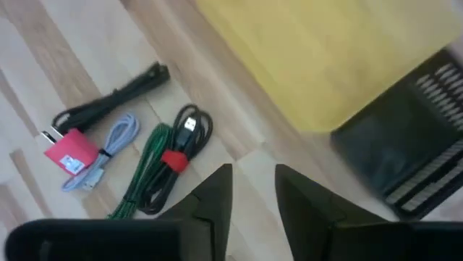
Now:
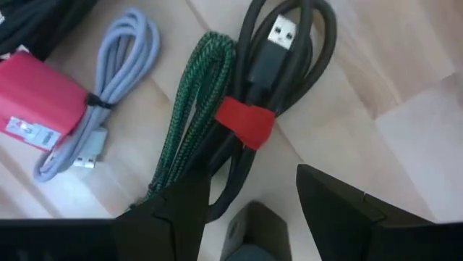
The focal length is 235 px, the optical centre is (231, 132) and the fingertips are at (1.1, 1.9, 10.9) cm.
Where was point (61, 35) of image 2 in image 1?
[91, 124]
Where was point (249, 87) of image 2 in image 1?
[175, 145]
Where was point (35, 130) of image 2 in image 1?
[73, 162]
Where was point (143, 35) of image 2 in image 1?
[132, 124]
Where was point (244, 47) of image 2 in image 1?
[175, 129]
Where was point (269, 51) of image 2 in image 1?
[184, 131]
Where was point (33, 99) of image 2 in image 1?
[77, 148]
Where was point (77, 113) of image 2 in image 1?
[93, 157]
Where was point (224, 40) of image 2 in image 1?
[166, 126]
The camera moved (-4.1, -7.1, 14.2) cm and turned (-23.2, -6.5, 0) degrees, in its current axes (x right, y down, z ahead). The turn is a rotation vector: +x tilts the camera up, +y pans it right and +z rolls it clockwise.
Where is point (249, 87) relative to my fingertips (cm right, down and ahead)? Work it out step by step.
In image 1: (175, 145)
Lens distortion: small
Without the rotation = (175, 145) rotated by (23.2, 6.5, 0) degrees = (200, 47)
Disparity in x = 200 - 249 = -49 px
Pixels from centre = 200 - 231 = -31 px
Depth = (focal length * move right - pixels from centre * move ahead) / disparity = (235 * (-4.1) - (-31) * 14.2) / (-49) = (-963.5 - (-440.2)) / (-49) = -523.3 / (-49) = 10.7 cm
Right of the camera = (x - centre x) * depth / focal length = (249 - 231) * 10.7 / 235 = 0.8 cm
Down from the camera = (y - centre y) * depth / focal length = (87 - 132) * 10.7 / 235 = -2.0 cm
Offset = (right, down, depth) - fingertips = (0.8, -2.0, 10.7) - (1.1, 1.9, 10.9) = (-0.3, -3.9, -0.2) cm
Between the fingers? no
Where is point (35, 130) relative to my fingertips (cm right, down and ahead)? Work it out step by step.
In image 1: (73, 162)
Lens distortion: small
Without the rotation = (73, 162) rotated by (23.2, 6.5, 0) degrees = (105, 66)
Disparity in x = 105 - 35 = 70 px
Pixels from centre = 105 - 231 = -126 px
Depth = (focal length * move right - pixels from centre * move ahead) / disparity = (235 * (-4.1) - (-126) * 14.2) / 70 = (-963.5 - (-1789.2)) / 70 = 825.7 / 70 = 11.8 cm
Right of the camera: about -10.0 cm
Down from the camera: about -0.1 cm
Offset = (right, down, depth) - fingertips = (-10.0, -0.1, 11.8) - (1.1, 1.9, 10.9) = (-11.1, -2.0, 0.9) cm
Between the fingers? no
